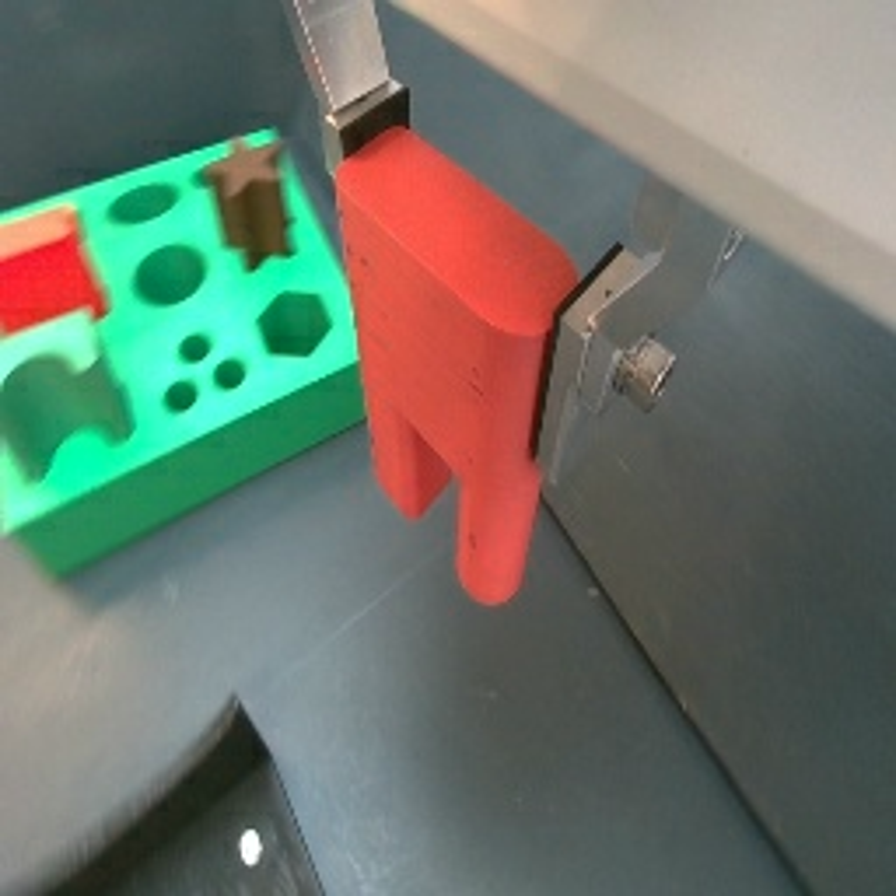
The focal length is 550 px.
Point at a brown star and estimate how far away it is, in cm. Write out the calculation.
Pixel: (246, 183)
Edge pixels: (217, 206), (280, 202)
Apparent span = √((280 - 217)² + (206 - 202)²) = 63 px
Actual span ≈ 4.4 cm
Depth = focal length · actual span / apparent span = 550 · 4.4 / 63 = 38.4 cm
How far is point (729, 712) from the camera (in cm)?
30.1
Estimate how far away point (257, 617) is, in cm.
33.6
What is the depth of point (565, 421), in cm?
12.0
